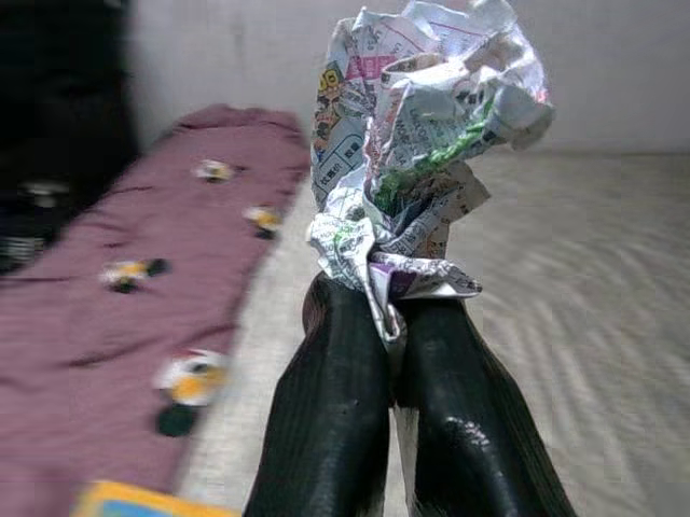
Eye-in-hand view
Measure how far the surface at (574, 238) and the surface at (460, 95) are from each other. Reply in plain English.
Roughly 95.7cm.

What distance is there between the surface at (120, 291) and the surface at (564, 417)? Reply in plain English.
It comes to 71.5cm.

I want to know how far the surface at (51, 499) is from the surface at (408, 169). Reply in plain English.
I get 52.3cm.

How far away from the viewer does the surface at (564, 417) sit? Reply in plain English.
The depth is 54.3cm.

